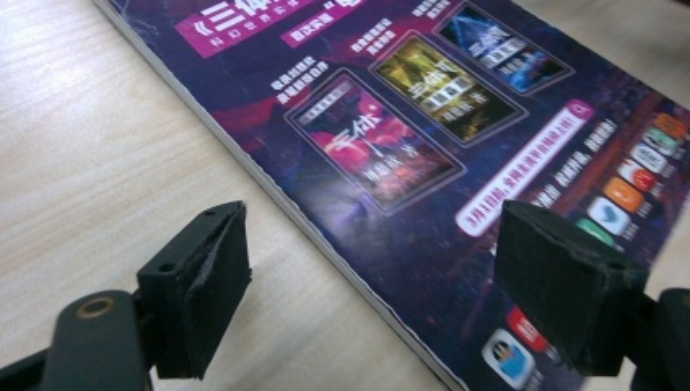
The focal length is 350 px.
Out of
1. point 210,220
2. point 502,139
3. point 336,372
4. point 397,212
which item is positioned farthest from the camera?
point 502,139

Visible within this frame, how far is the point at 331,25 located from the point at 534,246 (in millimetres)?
143

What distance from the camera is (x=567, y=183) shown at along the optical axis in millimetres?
141

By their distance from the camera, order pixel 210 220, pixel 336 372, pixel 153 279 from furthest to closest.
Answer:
1. pixel 336 372
2. pixel 210 220
3. pixel 153 279

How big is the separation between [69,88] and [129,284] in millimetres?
92

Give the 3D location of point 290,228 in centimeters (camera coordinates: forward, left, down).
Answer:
(12.5, 1.9, 1.2)

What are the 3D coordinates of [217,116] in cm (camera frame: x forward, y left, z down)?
(13.4, 4.9, -3.0)

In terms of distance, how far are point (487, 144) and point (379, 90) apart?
0.05 metres

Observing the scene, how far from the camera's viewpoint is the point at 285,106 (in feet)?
0.47

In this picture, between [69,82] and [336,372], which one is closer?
[336,372]

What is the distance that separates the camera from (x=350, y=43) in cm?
16.8

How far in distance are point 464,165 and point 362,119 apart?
1.76 inches

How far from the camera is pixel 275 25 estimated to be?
167mm

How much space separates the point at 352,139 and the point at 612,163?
11.2 cm

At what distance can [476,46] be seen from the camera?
178 mm

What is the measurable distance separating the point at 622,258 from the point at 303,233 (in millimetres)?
89

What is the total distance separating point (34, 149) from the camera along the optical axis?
12.8 centimetres

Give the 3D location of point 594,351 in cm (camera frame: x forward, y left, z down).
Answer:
(6.4, -4.6, 2.9)

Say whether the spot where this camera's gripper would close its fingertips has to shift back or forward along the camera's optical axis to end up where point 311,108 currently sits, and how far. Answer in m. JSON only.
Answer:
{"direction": "forward", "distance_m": 0.031}

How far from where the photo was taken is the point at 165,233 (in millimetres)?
119

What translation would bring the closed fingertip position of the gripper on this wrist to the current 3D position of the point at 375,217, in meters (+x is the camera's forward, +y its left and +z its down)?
(0.010, -0.001, 0.000)

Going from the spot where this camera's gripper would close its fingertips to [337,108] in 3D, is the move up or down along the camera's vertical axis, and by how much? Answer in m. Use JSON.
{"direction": "up", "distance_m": 0.043}

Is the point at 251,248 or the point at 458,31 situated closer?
the point at 251,248

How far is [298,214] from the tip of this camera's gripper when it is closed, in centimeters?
2.6

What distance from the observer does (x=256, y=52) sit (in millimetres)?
156

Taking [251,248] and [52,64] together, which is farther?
[52,64]

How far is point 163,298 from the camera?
0.06 metres
